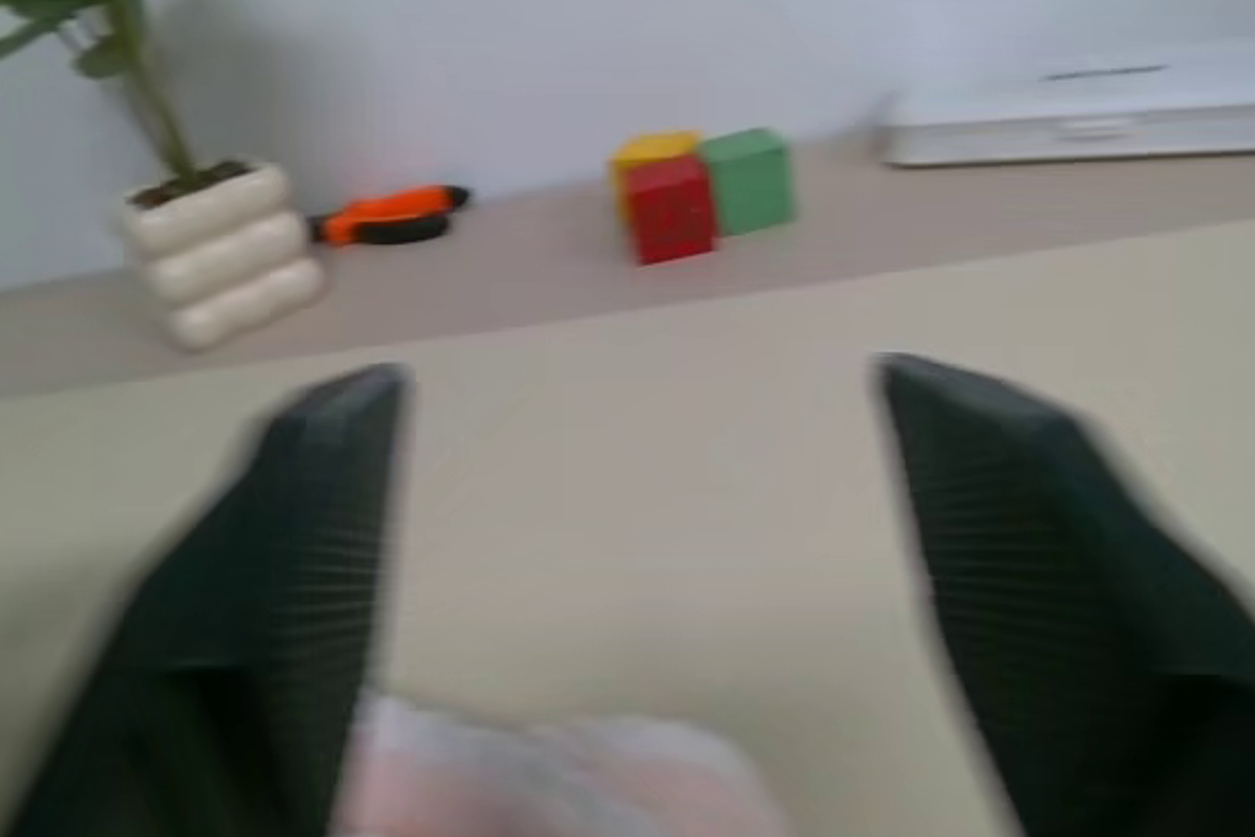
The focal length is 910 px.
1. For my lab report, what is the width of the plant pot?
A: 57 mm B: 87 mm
B
